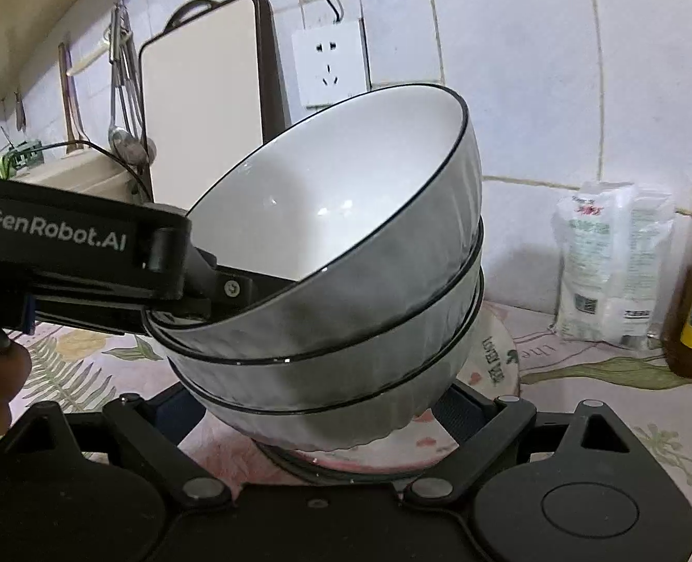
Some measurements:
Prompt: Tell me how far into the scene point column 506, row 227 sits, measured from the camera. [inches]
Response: Close to 14.3in.

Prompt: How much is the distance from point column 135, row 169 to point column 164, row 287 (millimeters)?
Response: Approximately 615mm.

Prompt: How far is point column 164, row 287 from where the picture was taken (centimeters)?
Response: About 7.8cm from the camera.

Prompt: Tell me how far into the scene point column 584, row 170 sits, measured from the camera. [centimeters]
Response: Point column 584, row 170 sits about 29.6cm away.

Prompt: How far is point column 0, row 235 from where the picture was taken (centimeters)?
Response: It's roughly 5.7cm from the lens.

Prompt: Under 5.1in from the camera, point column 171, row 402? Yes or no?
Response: Yes.

